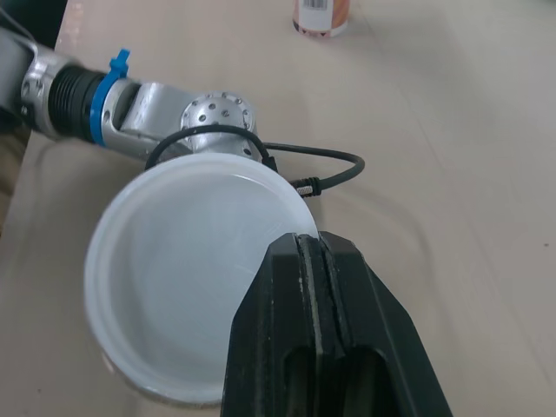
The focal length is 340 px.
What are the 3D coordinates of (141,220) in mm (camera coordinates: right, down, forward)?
(-41, 3, 103)

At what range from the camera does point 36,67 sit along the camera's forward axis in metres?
0.241

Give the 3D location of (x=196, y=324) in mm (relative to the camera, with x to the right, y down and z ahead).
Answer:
(-24, 33, 98)

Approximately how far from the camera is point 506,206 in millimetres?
275

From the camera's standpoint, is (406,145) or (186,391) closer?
(186,391)

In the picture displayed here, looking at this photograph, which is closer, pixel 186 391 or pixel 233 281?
pixel 186 391

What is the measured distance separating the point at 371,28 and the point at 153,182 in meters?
0.388

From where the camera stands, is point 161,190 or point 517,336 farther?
point 517,336

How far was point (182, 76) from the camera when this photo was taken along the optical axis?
15.12 inches

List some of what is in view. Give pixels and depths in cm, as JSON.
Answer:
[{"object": "white lid", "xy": [182, 269], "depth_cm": 10.5}]

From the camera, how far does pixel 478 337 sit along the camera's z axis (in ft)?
0.749

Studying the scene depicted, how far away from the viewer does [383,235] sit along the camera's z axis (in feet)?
0.885

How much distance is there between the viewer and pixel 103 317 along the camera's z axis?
0.086m

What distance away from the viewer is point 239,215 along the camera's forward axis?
11.2 centimetres

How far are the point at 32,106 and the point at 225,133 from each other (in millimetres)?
142

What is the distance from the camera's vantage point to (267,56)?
0.389 m

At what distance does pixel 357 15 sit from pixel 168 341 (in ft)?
1.442

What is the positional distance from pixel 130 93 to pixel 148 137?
0.133 ft
